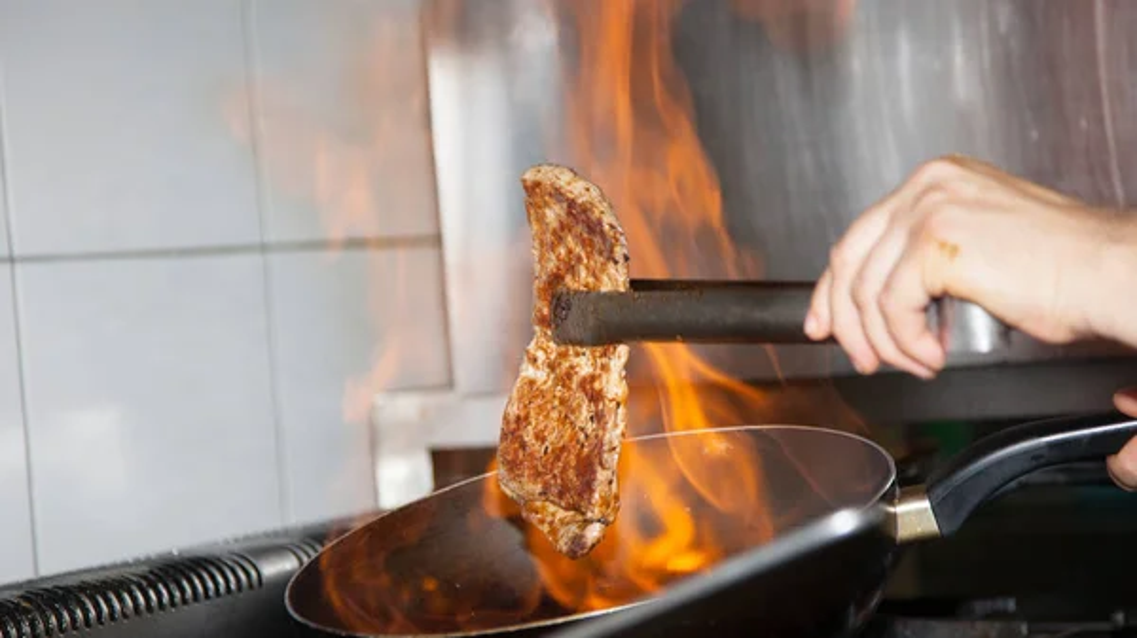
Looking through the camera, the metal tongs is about 100 centimetres away.
